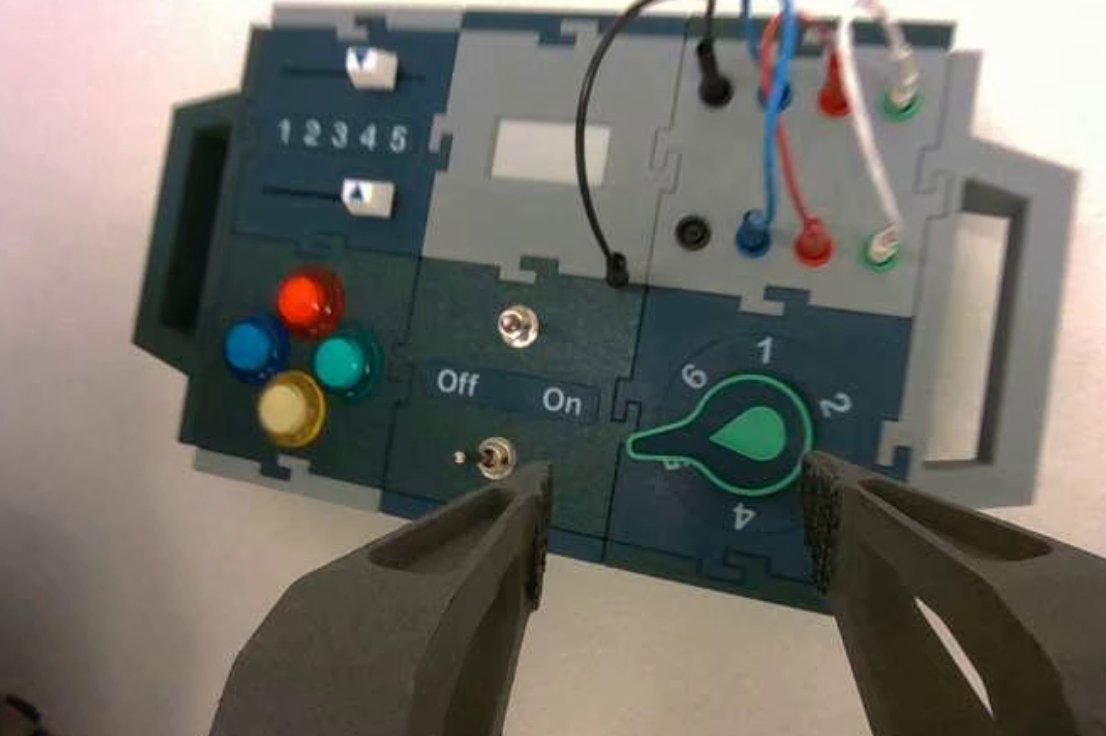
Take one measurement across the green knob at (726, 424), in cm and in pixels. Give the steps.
True size: about 3.8 cm
Edges: (708, 477), (744, 374)
Size in the image = sqrt((744 - 708)^2 + (477 - 374)^2) = 109 px
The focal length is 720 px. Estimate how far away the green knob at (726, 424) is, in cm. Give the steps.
Depth = focal length * true size / size in the image = 720 * 3.8 / 109 = 25.1 cm
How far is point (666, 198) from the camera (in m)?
0.279
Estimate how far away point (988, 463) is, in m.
0.245
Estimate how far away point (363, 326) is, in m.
0.307
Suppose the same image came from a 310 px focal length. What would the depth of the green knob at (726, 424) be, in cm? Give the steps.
Depth = focal length * true size / size in the image = 310 * 3.8 / 109 = 10.8 cm
